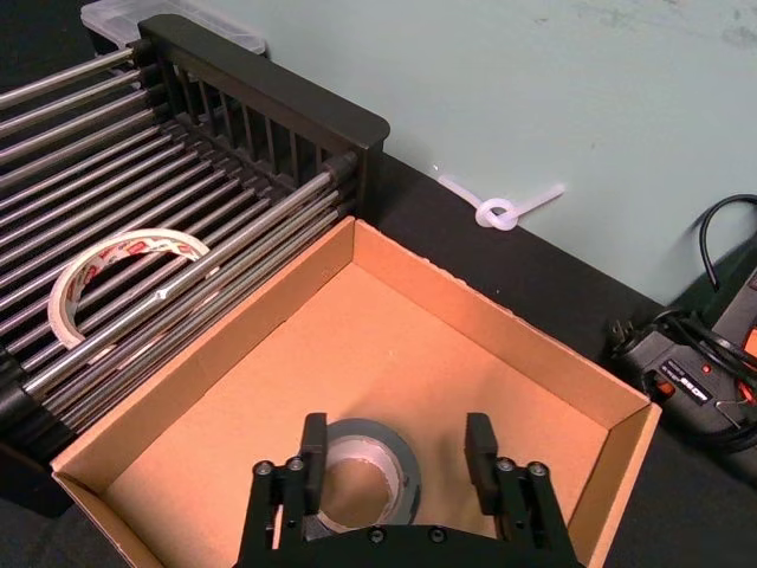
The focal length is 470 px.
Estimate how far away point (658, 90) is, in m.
0.24
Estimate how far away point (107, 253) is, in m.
0.28
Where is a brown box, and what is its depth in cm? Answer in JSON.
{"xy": [361, 330], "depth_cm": 28.6}
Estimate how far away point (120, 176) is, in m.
0.34
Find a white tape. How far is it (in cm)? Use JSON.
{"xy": [143, 241], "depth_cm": 29.1}
